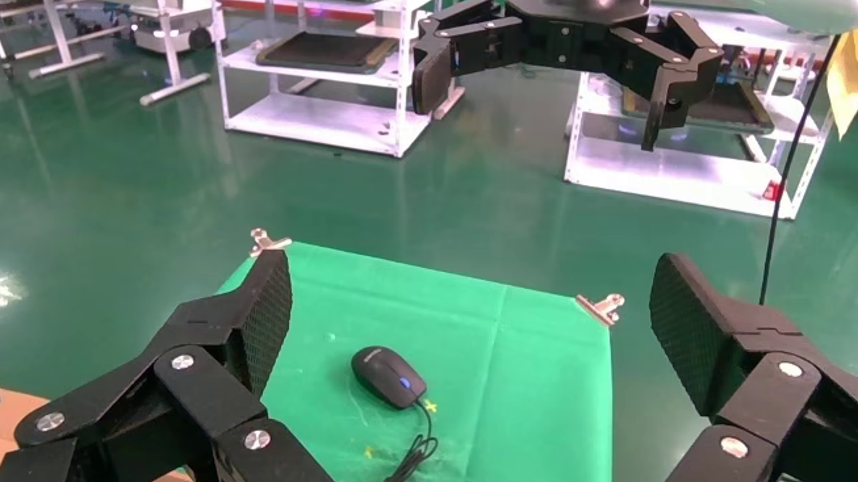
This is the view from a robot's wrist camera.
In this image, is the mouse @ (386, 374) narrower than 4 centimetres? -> Nope
